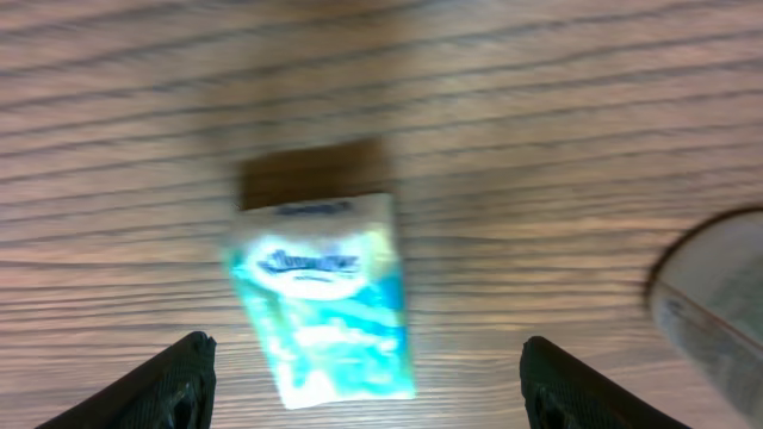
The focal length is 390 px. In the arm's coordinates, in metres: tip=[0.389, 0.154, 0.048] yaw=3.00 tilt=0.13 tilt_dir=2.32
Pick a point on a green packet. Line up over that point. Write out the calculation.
Green packet: at (311, 255)
Spot straight below the gripper: (369, 286)
Offset right in the image ≈ -0.017 m
Offset up in the image ≈ 0.011 m
Image right, in the arm's axes = (cos(yaw), sin(yaw)) = (cos(3.00), sin(3.00)) = (-0.990, 0.141)
Image up, in the arm's axes = (-sin(yaw), cos(yaw)) = (-0.141, -0.990)
Move = offset right × image right + offset up × image up = -0.017 × (-0.990, 0.141) + 0.011 × (-0.141, -0.990) = (0.015, -0.013) m
Target = tip + move = (0.389, 0.154) + (0.015, -0.013) = (0.404, 0.141) m
Distance to move = √(0.015² + (-0.013)²) = 0.01985 m
Lined up before moving (within 0.02 m)? 0.01985 < 0.02, so yes
